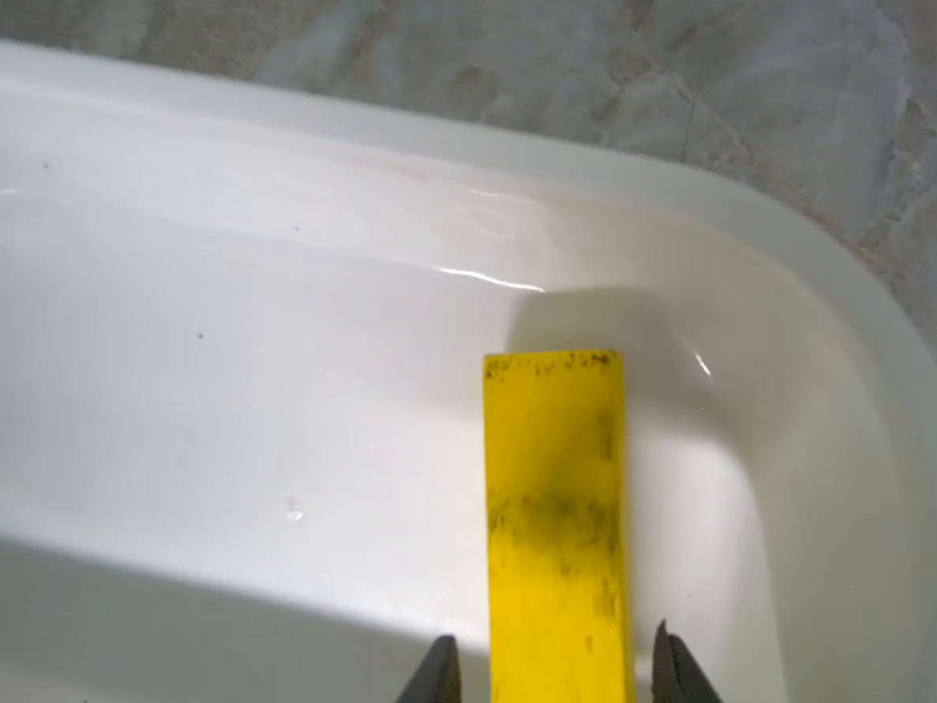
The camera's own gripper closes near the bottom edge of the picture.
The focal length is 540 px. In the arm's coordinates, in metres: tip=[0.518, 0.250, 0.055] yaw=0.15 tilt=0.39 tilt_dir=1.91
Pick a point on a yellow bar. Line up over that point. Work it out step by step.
Yellow bar: at (558, 518)
Going straight down, the gripper lands at: (553, 621)
Gap right in the image ~ 0.001 m
Gap up in the image ~ 0.020 m
Image right, in the arm's axes = (cos(yaw), sin(yaw)) = (cos(0.15), sin(0.15)) = (0.989, 0.149)
Image up, in the arm's axes = (-sin(yaw), cos(yaw)) = (-0.149, 0.989)
Move = gap right * image right + gap up * image up = 0.001 * (0.989, 0.149) + 0.020 * (-0.149, 0.989) = (-0.002, 0.020) m
New position = tip + move = (0.518, 0.250) + (-0.002, 0.020) = (0.516, 0.270) m
Distance to move = sqrt((-0.002)**2 + 0.020**2) = 0.02010 m
Already lined up (within 0.02 m)? 0.02010 >= 0.02, so no
